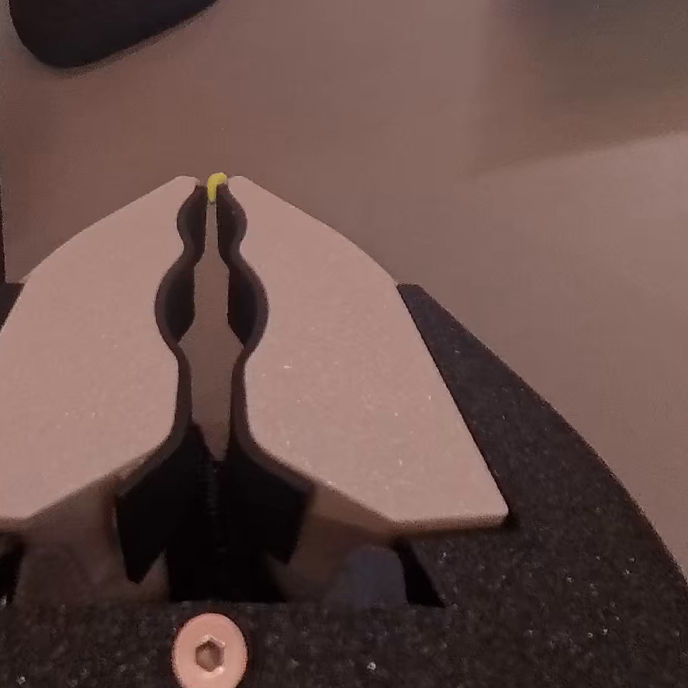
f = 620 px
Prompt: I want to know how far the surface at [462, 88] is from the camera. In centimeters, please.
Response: 20 centimeters

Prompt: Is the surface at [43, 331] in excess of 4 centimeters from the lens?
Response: yes

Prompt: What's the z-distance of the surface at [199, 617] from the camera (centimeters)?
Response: 6 centimeters

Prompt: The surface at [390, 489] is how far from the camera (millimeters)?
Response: 74 millimeters

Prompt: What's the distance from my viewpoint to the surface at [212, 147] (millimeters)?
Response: 219 millimeters

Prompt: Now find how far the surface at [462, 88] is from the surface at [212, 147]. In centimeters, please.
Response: 9 centimeters

